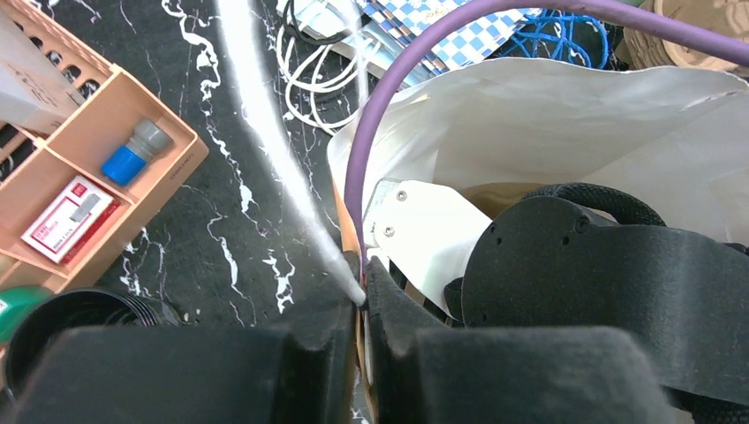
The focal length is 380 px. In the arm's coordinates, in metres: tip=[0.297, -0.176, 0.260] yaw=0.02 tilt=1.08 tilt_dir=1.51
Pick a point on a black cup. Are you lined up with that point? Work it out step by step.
Black cup: pixel (84, 306)
Spot straight below the gripper: (325, 278)
Gap right in the image ~ -0.183 m
Gap up in the image ~ -0.025 m
Image right, in the arm's axes = (cos(yaw), sin(yaw)) = (cos(0.02), sin(0.02)) = (1.000, 0.020)
Image up, in the arm's axes = (-sin(yaw), cos(yaw)) = (-0.020, 1.000)
Move = gap right * image right + gap up * image up = -0.183 * (1.000, 0.020) + (-0.025) * (-0.020, 1.000) = (-0.182, -0.029) m
Target = tip + move = (0.297, -0.176) + (-0.182, -0.029) = (0.115, -0.205) m
Length of the move = sqrt((-0.182)**2 + (-0.029)**2) = 0.184 m
Lined up (within 0.02 m)? 0.184 >= 0.02, so no
